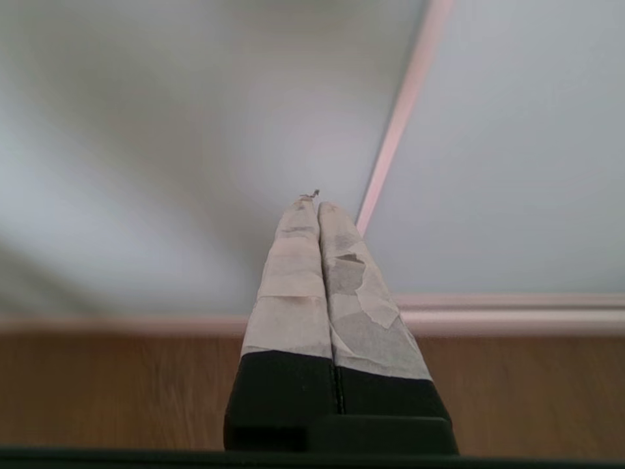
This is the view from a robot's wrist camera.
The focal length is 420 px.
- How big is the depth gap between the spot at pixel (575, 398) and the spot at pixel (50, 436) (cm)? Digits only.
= 12.5
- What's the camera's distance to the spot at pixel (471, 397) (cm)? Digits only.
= 79.3
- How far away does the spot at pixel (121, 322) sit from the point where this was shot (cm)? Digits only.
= 76.4
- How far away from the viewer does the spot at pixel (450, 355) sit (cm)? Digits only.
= 82.3
